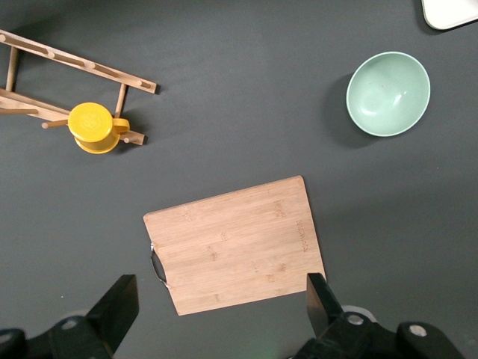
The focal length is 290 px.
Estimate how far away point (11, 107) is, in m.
0.503
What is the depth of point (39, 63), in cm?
55.1
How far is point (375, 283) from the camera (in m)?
0.601
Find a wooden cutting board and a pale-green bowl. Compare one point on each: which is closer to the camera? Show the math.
Wooden cutting board: at (243, 246), depth: about 58.9 cm
Pale-green bowl: at (389, 87), depth: about 50.9 cm
Depths: 50.9 < 58.9
Answer: pale-green bowl
